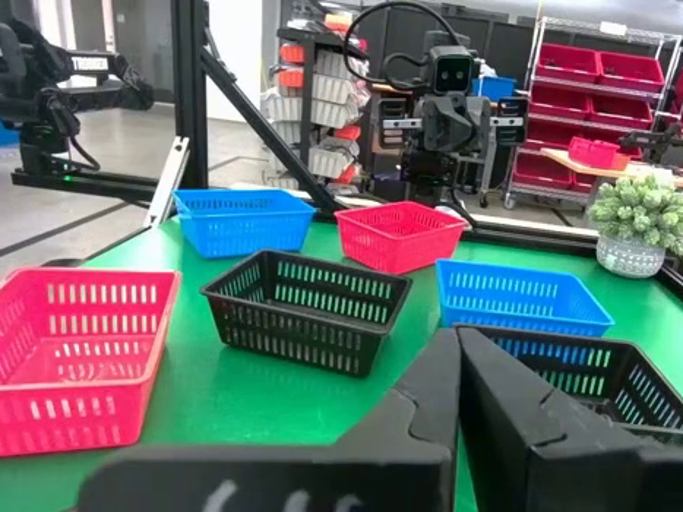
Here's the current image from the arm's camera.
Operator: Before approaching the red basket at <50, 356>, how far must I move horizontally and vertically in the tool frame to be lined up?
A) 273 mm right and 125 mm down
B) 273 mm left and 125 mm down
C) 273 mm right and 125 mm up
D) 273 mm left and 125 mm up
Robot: B
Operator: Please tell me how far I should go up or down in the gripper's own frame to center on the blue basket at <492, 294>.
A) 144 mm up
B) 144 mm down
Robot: B
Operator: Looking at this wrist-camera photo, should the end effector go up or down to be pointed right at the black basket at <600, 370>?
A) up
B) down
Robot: B
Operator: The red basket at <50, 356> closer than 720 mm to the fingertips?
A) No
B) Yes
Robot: B
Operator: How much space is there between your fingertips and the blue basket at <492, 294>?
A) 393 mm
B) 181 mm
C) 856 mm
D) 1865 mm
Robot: A
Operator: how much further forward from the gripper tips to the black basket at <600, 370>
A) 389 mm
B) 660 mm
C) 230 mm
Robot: C
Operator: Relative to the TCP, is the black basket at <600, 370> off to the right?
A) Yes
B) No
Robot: A
